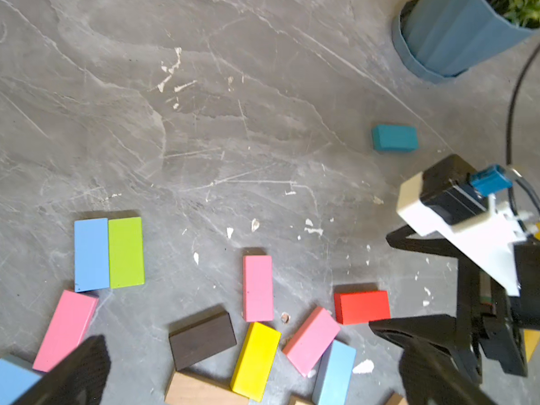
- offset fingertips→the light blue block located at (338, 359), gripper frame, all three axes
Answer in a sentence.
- For the jaws to reach the light blue block located at (338, 359), they need to travel 0.093 meters right, 0.208 meters down and 0.141 meters forward.
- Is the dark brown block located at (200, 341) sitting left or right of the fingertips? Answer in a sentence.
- To center on the dark brown block located at (200, 341), the arm must translate left.
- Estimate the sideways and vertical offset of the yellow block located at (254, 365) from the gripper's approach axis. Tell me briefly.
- Move 0.005 meters right and 0.191 meters down.
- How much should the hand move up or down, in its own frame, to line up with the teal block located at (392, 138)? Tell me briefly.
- Shift 0.044 meters down.
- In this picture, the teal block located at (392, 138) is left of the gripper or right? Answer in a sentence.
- From the hand's current position, the teal block located at (392, 138) is to the right.
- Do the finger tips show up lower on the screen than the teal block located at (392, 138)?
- Yes.
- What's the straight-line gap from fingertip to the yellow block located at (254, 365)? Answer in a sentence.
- The separation between the fingertips and the yellow block located at (254, 365) measures 0.228 meters.
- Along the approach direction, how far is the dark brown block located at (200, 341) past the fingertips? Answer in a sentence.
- Moving straight along its axis, the tool tip reaches the level of the dark brown block located at (200, 341) after 0.130 meters.
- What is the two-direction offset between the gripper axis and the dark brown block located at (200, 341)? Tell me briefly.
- The gripper should go 0.046 meters left and 0.166 meters down.
